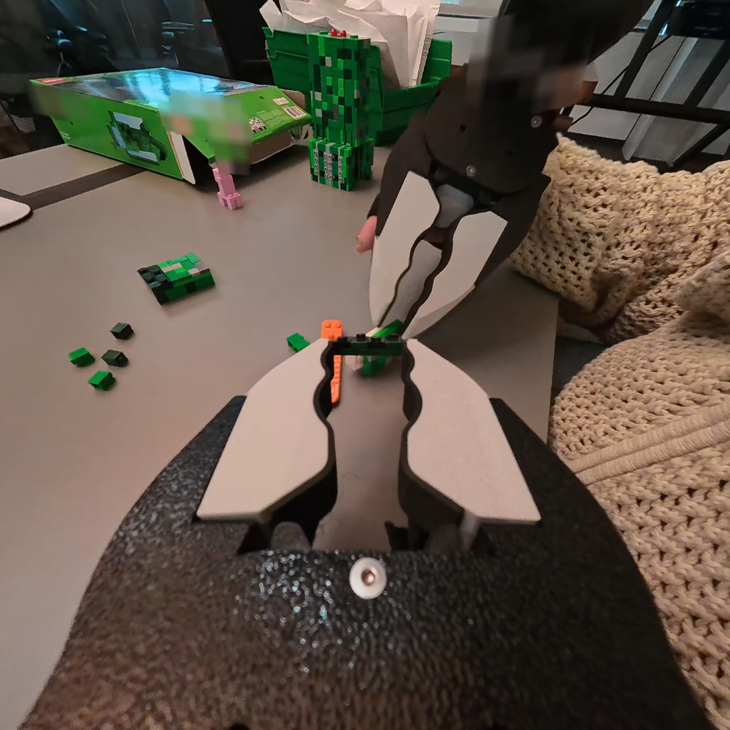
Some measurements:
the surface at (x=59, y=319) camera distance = 24 centimeters
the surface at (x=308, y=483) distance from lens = 7 centimeters
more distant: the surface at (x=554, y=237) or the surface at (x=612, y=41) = the surface at (x=554, y=237)
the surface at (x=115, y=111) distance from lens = 39 centimeters
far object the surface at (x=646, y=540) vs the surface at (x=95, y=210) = the surface at (x=95, y=210)
